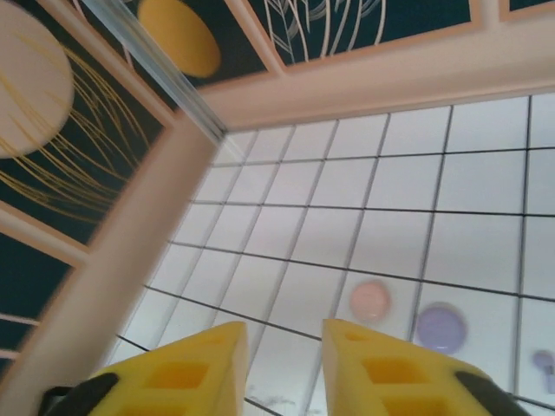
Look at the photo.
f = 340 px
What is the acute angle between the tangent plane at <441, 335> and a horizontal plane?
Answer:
8°
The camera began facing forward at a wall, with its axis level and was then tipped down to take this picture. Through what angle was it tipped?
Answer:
43°
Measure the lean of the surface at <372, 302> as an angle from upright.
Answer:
85°
